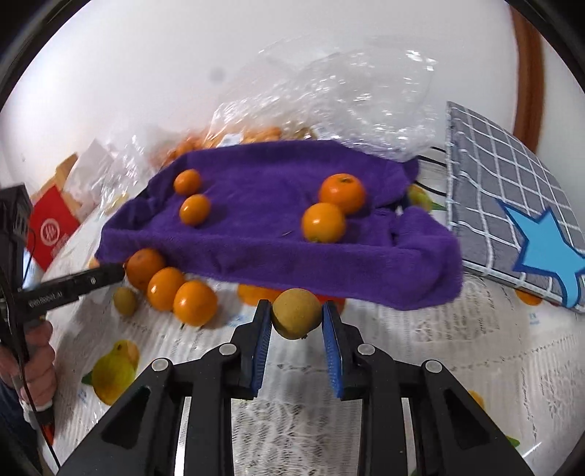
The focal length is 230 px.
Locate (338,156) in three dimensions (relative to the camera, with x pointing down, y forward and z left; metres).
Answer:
(-0.121, 0.274, -0.054)

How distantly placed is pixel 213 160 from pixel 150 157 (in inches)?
6.21

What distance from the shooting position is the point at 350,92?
0.897 feet

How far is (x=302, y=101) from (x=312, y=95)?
0.075 feet

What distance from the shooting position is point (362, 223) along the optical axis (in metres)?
0.198

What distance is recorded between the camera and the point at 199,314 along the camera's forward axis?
0.138m

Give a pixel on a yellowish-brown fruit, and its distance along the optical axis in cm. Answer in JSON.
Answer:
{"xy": [296, 313], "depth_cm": 10.3}

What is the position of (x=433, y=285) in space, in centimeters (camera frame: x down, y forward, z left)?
(2.4, 13.0, -9.2)

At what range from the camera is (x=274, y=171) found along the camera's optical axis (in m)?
0.294

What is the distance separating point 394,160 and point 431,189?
0.067 m

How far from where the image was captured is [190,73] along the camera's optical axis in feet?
1.189

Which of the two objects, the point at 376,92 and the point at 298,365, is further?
the point at 376,92

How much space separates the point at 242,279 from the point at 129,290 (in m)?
0.109

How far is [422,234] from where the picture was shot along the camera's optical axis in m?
0.135

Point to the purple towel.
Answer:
(278, 234)

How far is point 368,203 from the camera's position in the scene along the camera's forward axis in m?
0.213

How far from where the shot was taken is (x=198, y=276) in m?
0.182

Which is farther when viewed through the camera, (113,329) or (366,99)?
(366,99)

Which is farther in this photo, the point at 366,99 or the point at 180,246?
the point at 366,99
